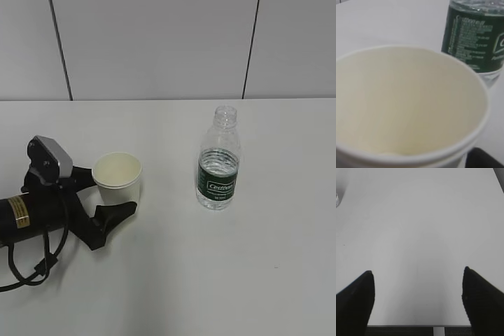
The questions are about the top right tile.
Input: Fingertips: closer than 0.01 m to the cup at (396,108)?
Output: No.
